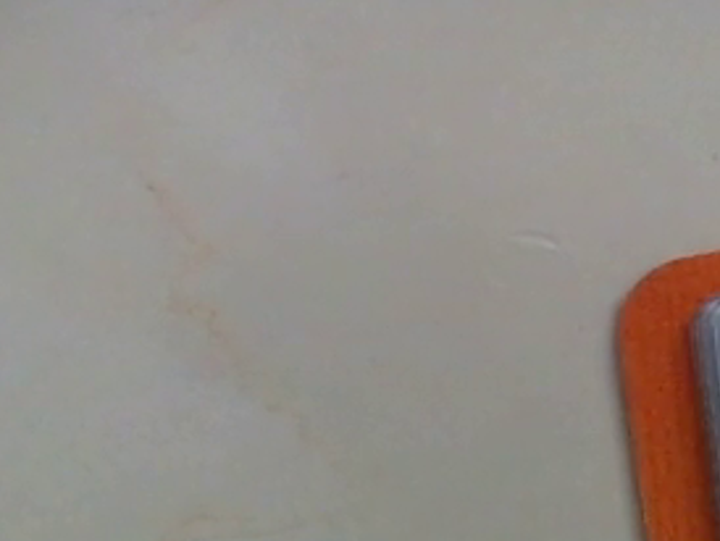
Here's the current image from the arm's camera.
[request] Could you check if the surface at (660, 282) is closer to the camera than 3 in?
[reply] no
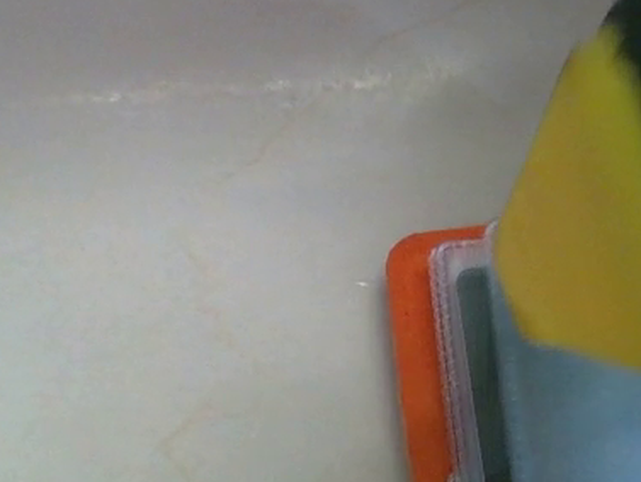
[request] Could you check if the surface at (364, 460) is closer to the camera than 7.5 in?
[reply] yes
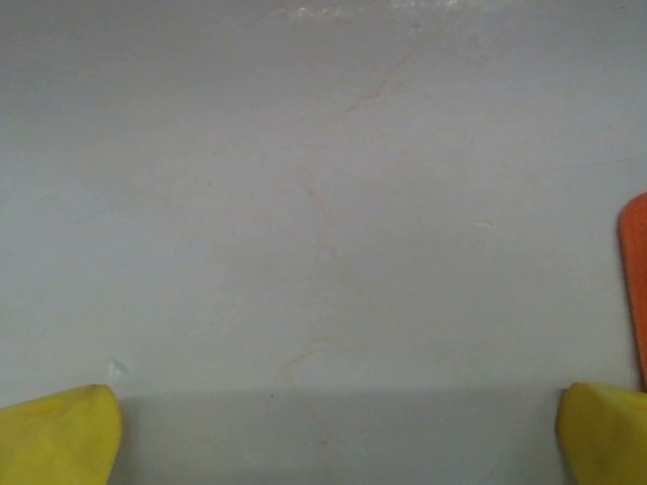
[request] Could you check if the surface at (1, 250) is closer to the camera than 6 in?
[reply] yes
